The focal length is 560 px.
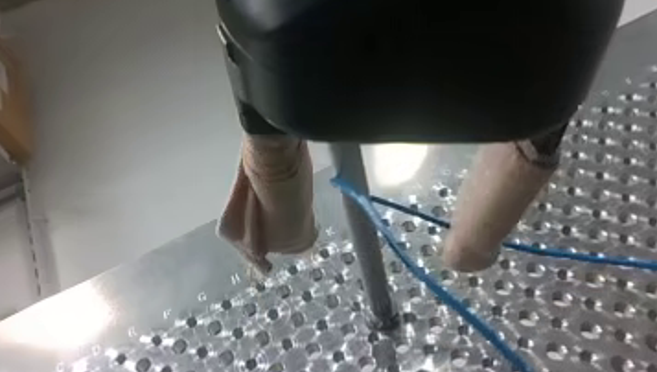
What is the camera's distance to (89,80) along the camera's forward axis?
1.722 m

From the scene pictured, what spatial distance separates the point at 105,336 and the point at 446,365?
0.603ft

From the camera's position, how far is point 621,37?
0.392 metres

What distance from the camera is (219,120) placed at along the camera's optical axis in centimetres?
150.3

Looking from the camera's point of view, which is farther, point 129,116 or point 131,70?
point 131,70

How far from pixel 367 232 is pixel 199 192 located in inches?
45.67

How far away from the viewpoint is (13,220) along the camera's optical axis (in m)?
1.392

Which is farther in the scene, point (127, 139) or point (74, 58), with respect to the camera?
point (74, 58)

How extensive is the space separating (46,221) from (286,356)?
4.147 ft

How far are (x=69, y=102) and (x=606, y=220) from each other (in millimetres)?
1656

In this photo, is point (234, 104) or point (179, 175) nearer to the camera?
point (179, 175)

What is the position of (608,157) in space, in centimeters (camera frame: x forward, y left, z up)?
(32.5, -16.6, 1.7)

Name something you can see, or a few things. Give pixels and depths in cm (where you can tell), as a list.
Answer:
- post [374,280]: 25.6 cm
- cable [438,290]

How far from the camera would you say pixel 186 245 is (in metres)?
0.342

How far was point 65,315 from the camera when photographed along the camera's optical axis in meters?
0.325

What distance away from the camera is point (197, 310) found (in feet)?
1.018

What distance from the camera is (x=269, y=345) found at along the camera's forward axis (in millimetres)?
288

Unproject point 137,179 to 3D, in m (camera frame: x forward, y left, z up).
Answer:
(1.409, 0.471, 0.016)
